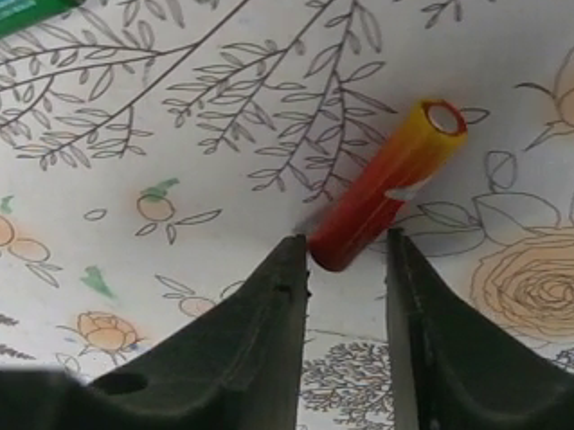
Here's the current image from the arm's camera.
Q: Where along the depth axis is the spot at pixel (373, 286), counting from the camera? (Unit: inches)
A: 6.3 inches
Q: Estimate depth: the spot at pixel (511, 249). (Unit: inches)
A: 5.6 inches
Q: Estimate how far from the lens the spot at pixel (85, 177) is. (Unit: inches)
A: 5.8 inches
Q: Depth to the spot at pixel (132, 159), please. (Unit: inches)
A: 5.6 inches
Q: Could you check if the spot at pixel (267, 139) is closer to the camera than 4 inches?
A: Nope
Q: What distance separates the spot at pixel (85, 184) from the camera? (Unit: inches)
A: 5.9 inches
